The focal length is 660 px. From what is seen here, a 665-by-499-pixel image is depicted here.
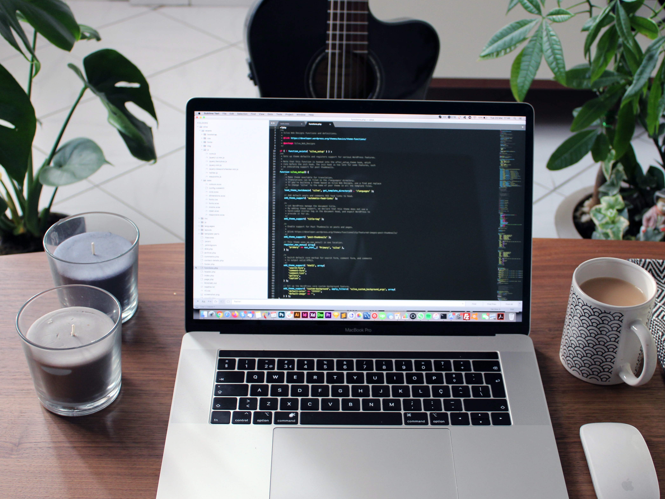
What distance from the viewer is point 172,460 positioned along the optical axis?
0.66 m

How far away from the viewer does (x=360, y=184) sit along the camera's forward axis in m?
0.76

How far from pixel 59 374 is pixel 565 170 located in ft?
6.49

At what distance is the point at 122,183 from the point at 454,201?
172 centimetres

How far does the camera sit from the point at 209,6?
323cm

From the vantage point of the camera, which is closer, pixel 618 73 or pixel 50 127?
pixel 618 73

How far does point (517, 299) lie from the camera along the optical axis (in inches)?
29.8

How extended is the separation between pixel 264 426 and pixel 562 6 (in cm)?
185

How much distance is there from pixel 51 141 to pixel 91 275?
1.76m

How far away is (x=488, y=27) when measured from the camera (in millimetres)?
2129

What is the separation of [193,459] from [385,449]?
0.19m

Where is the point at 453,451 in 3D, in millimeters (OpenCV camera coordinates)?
(123, 205, 657)

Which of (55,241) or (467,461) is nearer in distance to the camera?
(467,461)

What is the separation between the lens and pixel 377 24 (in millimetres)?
1556

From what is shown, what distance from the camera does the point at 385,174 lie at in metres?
0.75

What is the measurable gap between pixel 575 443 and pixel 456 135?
36 cm

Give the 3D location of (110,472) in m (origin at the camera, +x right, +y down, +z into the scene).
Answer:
(-0.22, 0.22, 0.66)

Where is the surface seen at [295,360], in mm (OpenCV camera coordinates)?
(-41, 125, 739)

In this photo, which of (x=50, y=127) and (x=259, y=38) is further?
(x=50, y=127)

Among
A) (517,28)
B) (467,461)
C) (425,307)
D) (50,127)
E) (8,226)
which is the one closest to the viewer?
(467,461)

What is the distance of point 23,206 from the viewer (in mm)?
1437

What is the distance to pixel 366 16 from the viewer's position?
4.87 ft

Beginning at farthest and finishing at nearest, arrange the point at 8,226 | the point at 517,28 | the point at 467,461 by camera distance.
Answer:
the point at 8,226, the point at 517,28, the point at 467,461
